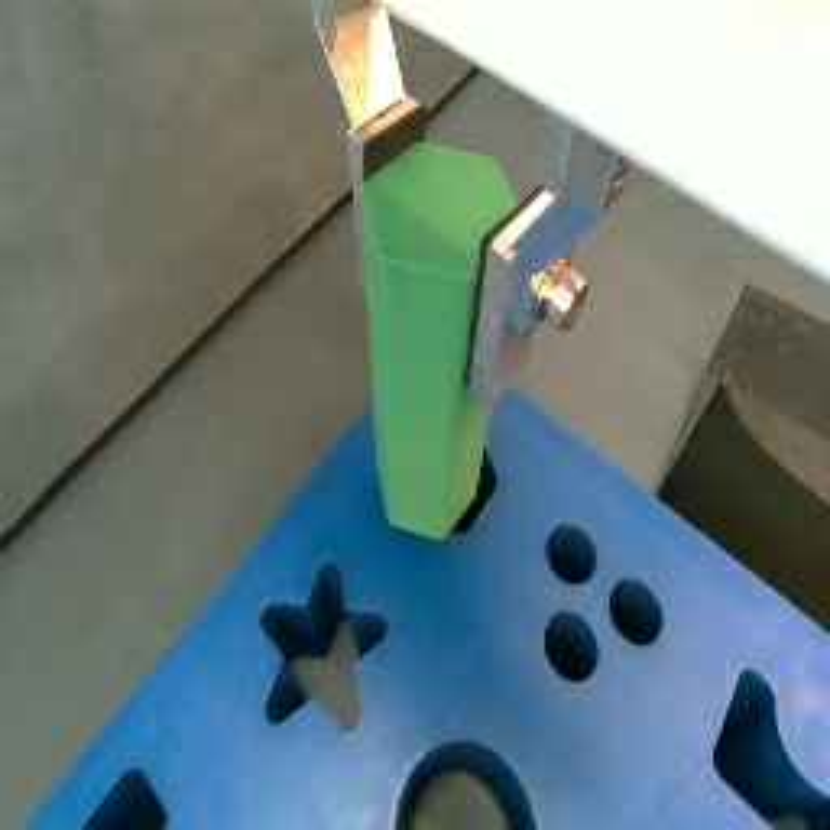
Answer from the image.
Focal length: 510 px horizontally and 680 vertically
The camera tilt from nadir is 37°.
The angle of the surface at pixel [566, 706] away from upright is 90°.
